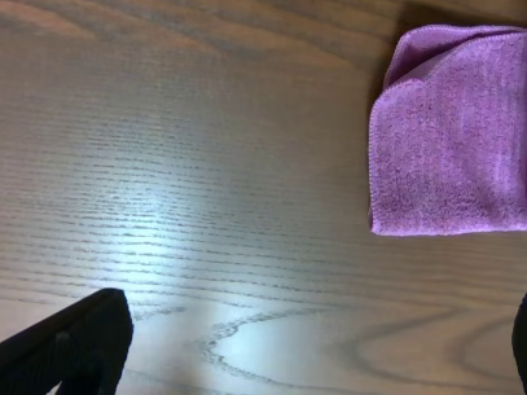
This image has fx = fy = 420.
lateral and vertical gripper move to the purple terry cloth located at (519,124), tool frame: 5.5 inches to the right, then 1.3 inches down
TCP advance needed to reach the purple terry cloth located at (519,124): 7.9 inches
